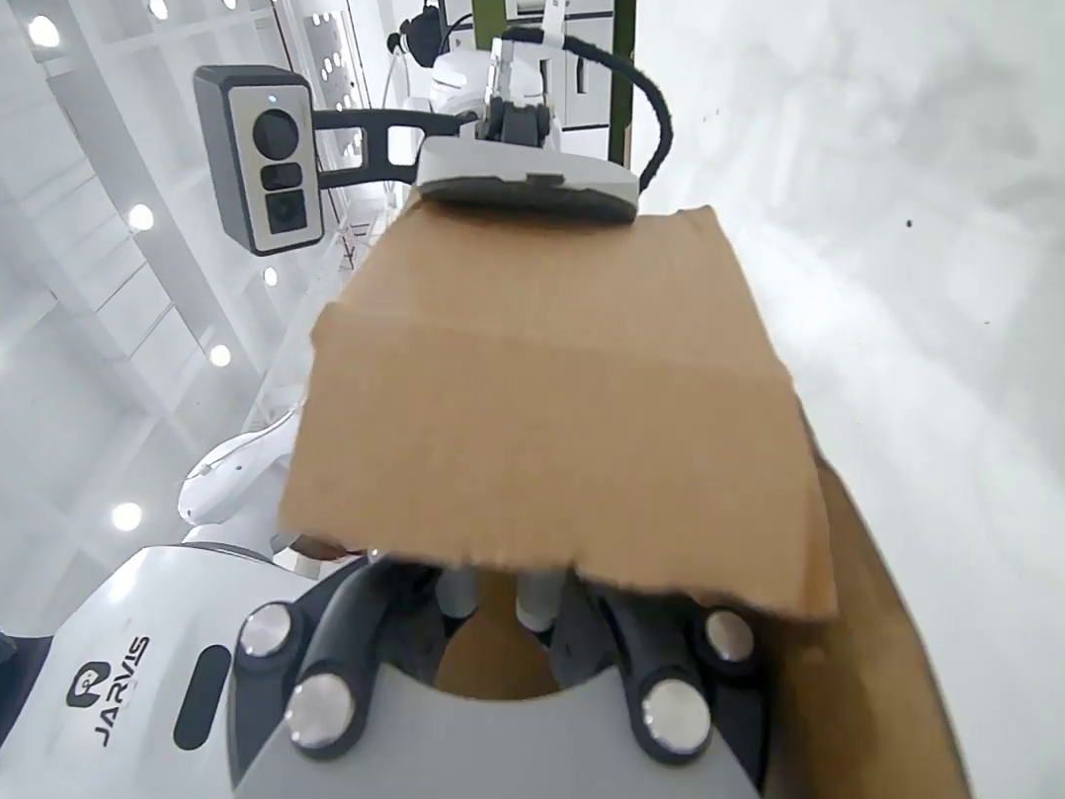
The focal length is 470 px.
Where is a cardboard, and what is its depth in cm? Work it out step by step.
Location: (527, 390)
Endpoints: (314, 345), (800, 420)
Apparent span = √((800 − 314)² + (420 − 345)²) = 492 px
True span ≈ 7.9 cm
Depth = focal length × true span ÷ apparent span = 470 × 7.9 ÷ 492 = 7.5 cm
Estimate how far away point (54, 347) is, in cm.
352.0
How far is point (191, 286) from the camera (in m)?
4.52
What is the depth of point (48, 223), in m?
3.39
